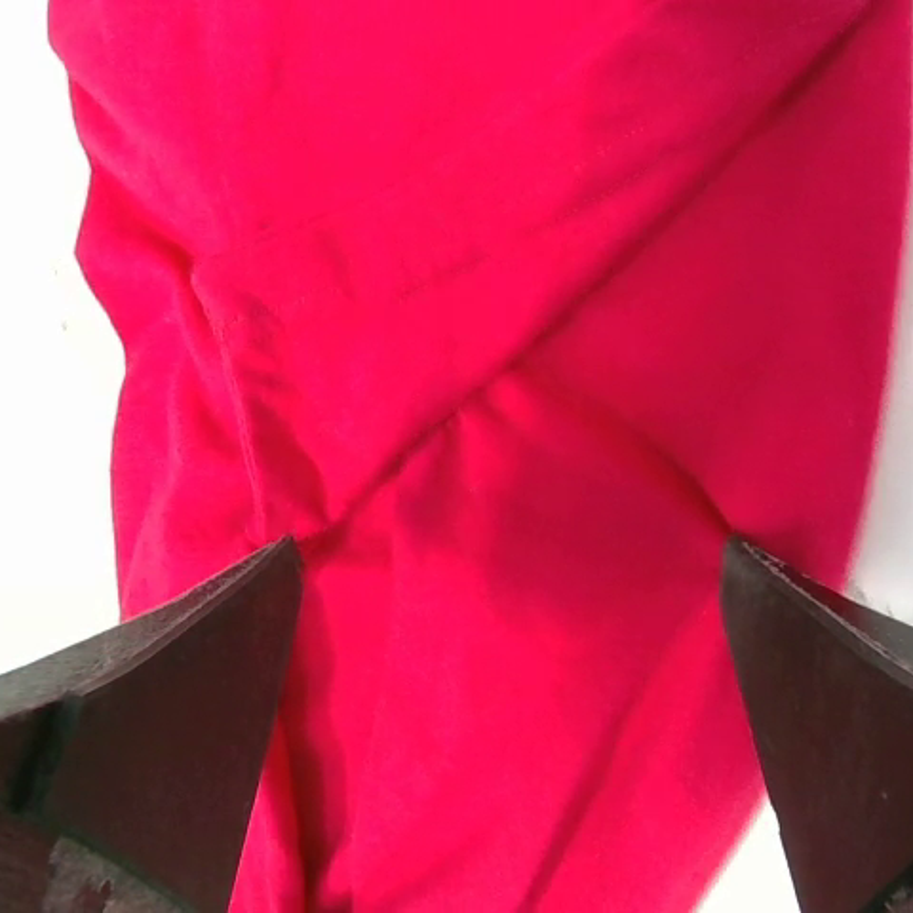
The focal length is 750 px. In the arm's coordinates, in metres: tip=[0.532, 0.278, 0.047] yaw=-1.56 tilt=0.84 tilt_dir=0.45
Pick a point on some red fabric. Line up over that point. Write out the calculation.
Red fabric: at (497, 299)
Going straight down, the gripper lands at: (542, 543)
Error right in the image ≈ -0.007 m
Error up in the image ≈ 0.053 m
Image right, in the arm's axes = (cos(yaw), sin(yaw)) = (cos(-1.56), sin(-1.56)) = (0.011, -1.000)
Image up, in the arm's axes = (-sin(yaw), cos(yaw)) = (1.000, 0.011)
Move = error right × image right + error up × image up = -0.007 × (0.011, -1.000) + 0.053 × (1.000, 0.011) = (0.053, 0.008) m
Goal = tip + move = (0.532, 0.278) + (0.053, 0.008) = (0.585, 0.286) m
Length of the move = √(0.053² + 0.008²) = 0.054 m
Lined up already (within 0.02 m)? 0.054 ≥ 0.02, so no
